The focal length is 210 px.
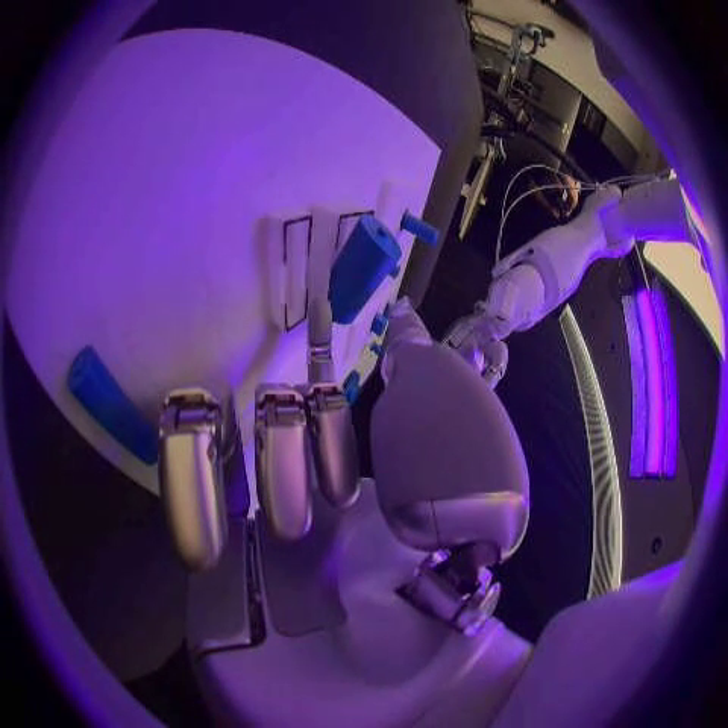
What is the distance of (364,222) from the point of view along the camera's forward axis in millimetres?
110

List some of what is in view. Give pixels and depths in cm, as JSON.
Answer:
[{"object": "block", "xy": [364, 266], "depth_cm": 11.7}]

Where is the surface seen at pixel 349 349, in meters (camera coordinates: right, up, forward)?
(-0.013, 0.013, 0.264)

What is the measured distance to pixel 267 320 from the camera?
115mm

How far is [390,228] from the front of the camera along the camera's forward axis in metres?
0.195

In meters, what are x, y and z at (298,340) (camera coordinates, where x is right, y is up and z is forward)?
(-0.047, 0.013, 0.150)

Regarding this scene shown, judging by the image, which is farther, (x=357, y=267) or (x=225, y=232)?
(x=357, y=267)

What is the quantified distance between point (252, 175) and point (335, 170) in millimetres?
55

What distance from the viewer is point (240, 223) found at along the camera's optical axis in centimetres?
7.3

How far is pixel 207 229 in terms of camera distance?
0.061 meters

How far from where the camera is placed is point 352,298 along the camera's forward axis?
130 millimetres

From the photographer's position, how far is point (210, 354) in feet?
0.287

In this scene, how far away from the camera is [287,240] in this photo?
87 mm

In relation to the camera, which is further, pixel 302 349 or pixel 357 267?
pixel 302 349

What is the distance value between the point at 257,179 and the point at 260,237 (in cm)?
2.2

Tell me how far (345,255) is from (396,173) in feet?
0.337

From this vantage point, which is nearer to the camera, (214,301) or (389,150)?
(214,301)
